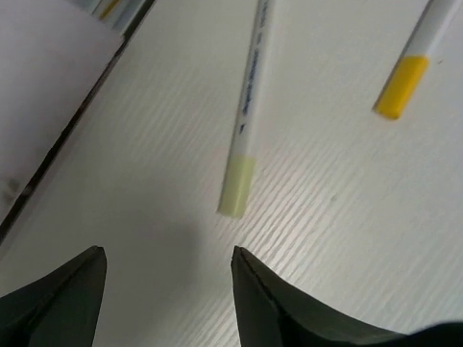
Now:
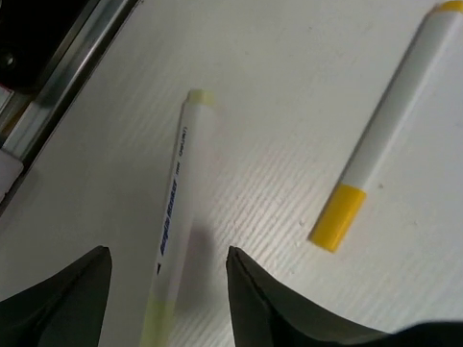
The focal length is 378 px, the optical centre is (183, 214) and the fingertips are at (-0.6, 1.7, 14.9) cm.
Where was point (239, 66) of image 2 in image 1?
out of view
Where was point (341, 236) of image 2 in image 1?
[404, 103]
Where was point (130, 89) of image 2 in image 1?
out of view
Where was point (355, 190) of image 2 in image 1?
[419, 58]
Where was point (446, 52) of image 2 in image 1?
out of view
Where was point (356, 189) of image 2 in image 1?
[420, 57]
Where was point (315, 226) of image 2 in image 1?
[379, 98]
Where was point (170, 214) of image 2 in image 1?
[252, 79]
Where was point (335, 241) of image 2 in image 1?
[399, 107]
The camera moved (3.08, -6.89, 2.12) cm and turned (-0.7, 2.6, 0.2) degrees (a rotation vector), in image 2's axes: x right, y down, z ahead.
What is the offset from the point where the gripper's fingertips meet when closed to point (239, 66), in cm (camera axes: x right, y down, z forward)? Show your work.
In image 1: out of view, so can't triangulate
Depth by eye ≈ 16.7 cm
Right of the camera = (x - centre x) · depth / focal length = (239 - 183) · 16.7 / 378 = 2.5 cm
Down from the camera = (y - centre y) · depth / focal length = (66 - 214) · 16.7 / 378 = -6.5 cm
Offset = (right, down, depth) - fingertips = (2.5, -6.5, 16.7) - (-0.6, 1.7, 14.9) = (3.1, -8.2, 1.8) cm
Is that point where the fingertips would close? no
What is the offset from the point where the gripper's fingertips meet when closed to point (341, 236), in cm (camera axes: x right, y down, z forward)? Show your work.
In image 1: (404, 103)
Lens distortion: small
With the camera's turn undone = (404, 103) rotated by (0.7, -2.6, -0.2) degrees = (382, 100)
Parallax in y = 100 - 236 = -136 px
Pixels from centre = 100 - 214 = -114 px
Depth = (focal length · move down - pixels from centre · move ahead) / parallax = (378 · (-6.89) - (-114) · 2.12) / (-136) = (-2604.42 - (-241.68)) / (-136) = -2362.74 / (-136) = 17.4 cm
Right of the camera = (x - centre x) · depth / focal length = (341 - 183) · 17.4 / 378 = 7.3 cm
Down from the camera = (y - centre y) · depth / focal length = (236 - 214) · 17.4 / 378 = 1.0 cm
Offset = (right, down, depth) - fingertips = (7.3, 1.0, 17.4) - (-0.6, 1.7, 14.9) = (7.9, -0.7, 2.5) cm
Is that point where the fingertips would close? no
